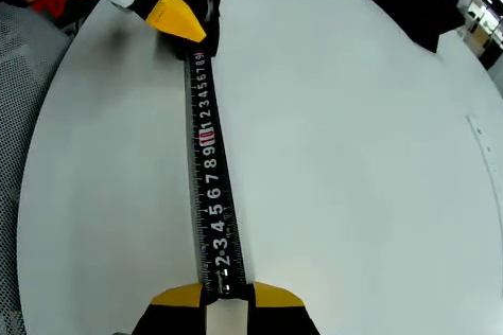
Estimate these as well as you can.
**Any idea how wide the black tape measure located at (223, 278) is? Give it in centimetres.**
It's about 2.3 centimetres across.

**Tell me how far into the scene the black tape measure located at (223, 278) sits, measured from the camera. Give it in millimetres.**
109 millimetres from the camera.

